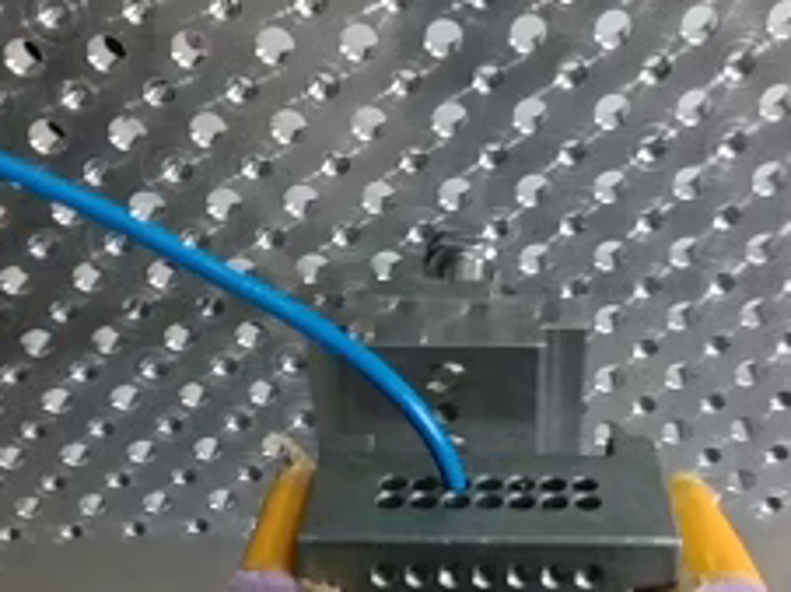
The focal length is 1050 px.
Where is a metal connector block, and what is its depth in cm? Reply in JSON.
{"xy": [484, 513], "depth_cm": 11.6}
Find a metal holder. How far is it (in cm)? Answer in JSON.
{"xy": [449, 380], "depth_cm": 14.9}
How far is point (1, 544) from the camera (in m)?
0.340
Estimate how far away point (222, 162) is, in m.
0.268
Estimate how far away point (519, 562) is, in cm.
11.2
